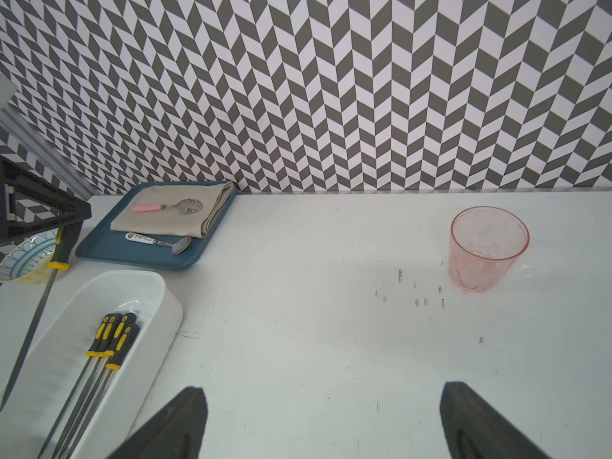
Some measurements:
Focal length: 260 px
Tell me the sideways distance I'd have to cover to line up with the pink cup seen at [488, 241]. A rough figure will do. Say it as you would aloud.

Right by two hundred twenty-one millimetres

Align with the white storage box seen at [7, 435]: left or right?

Left

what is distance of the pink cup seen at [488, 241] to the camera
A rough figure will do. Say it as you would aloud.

Three hundred twenty millimetres

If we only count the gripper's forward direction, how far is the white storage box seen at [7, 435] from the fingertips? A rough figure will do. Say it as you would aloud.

One hundred sixteen millimetres

